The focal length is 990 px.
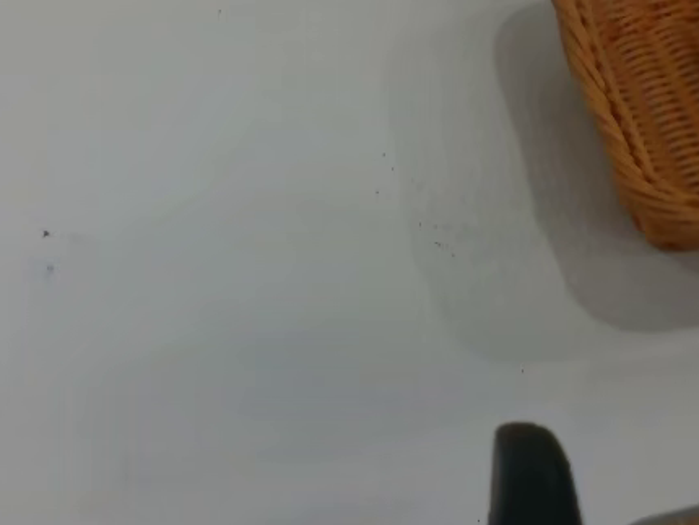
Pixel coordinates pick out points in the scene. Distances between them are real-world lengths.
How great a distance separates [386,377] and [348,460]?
0.042 meters

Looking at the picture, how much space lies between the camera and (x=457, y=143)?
0.510 metres

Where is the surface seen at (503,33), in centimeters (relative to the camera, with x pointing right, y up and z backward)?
(8.4, 12.5, -54.3)

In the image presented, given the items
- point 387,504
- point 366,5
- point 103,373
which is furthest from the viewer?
point 366,5

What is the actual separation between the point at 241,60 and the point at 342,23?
0.060m

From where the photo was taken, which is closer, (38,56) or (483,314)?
(483,314)

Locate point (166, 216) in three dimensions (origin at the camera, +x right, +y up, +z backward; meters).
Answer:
(-0.091, 0.023, -0.497)

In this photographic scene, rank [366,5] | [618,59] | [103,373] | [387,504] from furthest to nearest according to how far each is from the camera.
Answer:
[366,5]
[618,59]
[103,373]
[387,504]

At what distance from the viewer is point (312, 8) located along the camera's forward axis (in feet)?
1.826

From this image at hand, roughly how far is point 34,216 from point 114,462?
137mm

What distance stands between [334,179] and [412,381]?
0.116 metres

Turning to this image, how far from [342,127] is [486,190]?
0.273 feet

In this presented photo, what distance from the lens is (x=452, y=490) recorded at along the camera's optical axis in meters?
0.425

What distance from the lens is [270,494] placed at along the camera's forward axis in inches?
16.85

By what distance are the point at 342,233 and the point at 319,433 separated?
10.3cm

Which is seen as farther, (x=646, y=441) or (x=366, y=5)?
(x=366, y=5)

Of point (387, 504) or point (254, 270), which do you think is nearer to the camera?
point (387, 504)

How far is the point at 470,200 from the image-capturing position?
0.493m

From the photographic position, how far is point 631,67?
512 mm

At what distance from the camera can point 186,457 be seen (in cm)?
43.8

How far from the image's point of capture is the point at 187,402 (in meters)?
0.450

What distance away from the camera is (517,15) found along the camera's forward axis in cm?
54.9

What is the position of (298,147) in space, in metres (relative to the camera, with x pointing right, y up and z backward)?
(-0.026, 0.060, -0.513)
